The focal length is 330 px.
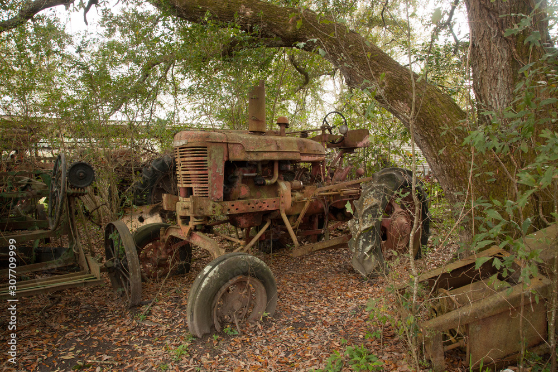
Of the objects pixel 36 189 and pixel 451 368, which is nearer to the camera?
pixel 451 368

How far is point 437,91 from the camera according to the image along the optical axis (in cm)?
371

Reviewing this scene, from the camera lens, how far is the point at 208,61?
17.2ft

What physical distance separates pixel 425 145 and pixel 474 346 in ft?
6.86

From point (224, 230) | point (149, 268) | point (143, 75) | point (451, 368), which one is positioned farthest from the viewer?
point (224, 230)

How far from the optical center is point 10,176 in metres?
3.86

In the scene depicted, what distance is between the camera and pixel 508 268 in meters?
1.99

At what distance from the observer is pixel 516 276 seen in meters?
2.56

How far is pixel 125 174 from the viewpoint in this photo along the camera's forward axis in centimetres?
545

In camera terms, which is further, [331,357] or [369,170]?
[369,170]

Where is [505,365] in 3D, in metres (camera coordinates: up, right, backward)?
(-1.21, 1.53, -2.25)

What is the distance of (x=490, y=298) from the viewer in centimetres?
224

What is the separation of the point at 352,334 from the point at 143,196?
4066mm

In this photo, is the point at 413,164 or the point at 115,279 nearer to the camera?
the point at 413,164

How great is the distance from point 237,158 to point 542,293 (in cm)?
259

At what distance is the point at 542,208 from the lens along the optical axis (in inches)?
119

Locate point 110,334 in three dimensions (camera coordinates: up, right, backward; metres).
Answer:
(-1.31, -1.49, -2.92)

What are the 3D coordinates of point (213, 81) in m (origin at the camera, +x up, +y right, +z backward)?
(1.66, -1.04, -5.26)

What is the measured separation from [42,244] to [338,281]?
4.21m

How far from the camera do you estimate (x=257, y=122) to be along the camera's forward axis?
3.63 meters

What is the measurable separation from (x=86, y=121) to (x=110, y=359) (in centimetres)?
327

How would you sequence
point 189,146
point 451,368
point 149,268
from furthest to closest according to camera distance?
point 149,268, point 189,146, point 451,368

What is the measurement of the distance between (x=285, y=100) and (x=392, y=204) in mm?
4149
